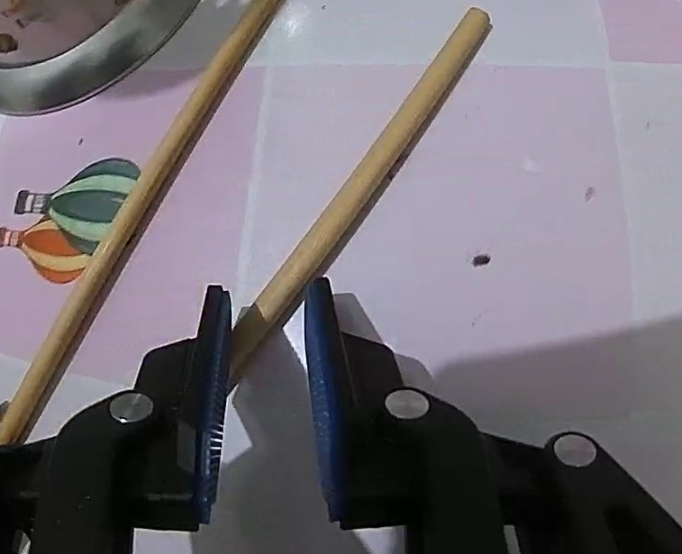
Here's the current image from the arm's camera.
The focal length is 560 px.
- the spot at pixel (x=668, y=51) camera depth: 135mm
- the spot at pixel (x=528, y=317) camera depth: 129mm
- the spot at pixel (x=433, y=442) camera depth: 76mm
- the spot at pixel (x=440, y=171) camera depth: 139mm
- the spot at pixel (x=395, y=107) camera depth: 145mm
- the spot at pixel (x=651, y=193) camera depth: 129mm
